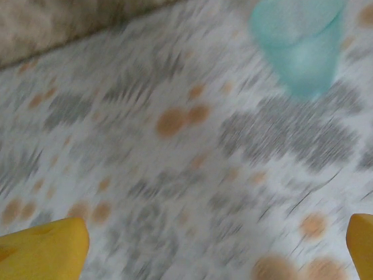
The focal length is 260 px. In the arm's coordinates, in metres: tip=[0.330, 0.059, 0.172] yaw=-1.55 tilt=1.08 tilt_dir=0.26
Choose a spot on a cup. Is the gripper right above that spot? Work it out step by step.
Cup: at (302, 29)
Going straight down, the gripper lands at: (294, 269)
Gap right in the picture ≈ 0.055 m
Gap up in the picture ≈ 0.187 m
Picture right, in the arm's axes = (cos(yaw), sin(yaw)) = (cos(-1.55), sin(-1.55)) = (0.021, -1.000)
Picture up, in the arm's axes = (-sin(yaw), cos(yaw)) = (1.000, 0.021)
Move = gap right · picture right + gap up · picture up = 0.055 · (0.021, -1.000) + 0.187 · (1.000, 0.021) = (0.188, -0.051) m
Target = tip + move = (0.330, 0.059) + (0.188, -0.051) = (0.518, 0.008) m
Length of the move = √(0.188² + (-0.051)²) = 0.195 m
Lined up (within 0.02 m)? 0.195 ≥ 0.02, so no
